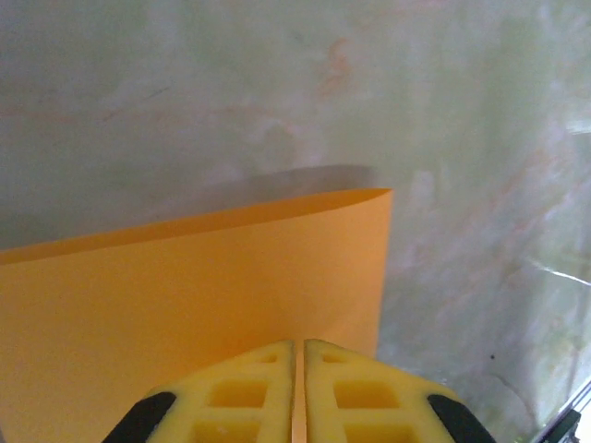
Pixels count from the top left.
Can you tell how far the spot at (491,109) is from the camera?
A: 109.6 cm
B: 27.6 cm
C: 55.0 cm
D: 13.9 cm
D

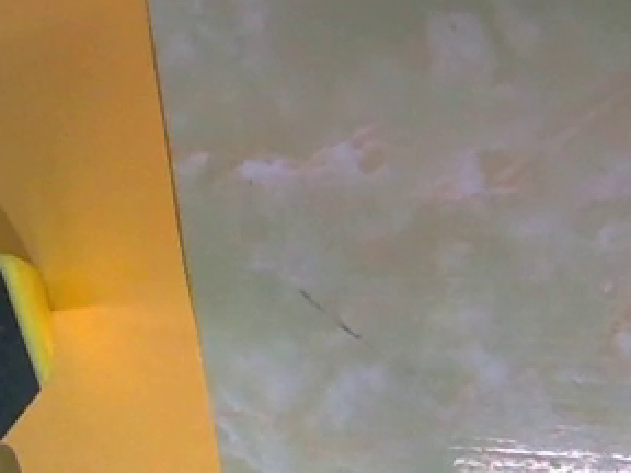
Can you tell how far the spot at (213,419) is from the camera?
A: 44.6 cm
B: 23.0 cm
B

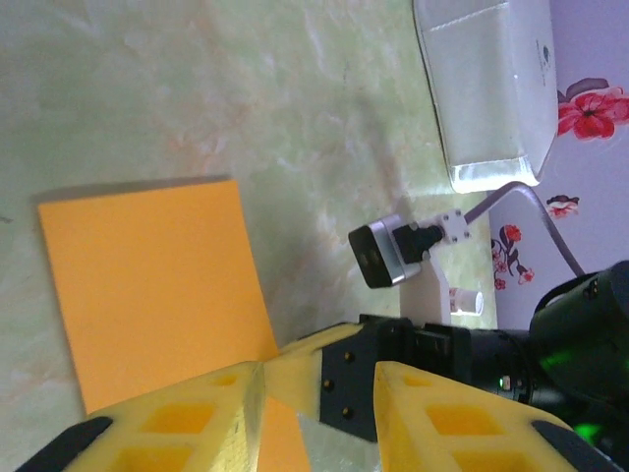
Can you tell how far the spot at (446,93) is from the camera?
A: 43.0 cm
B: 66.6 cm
A

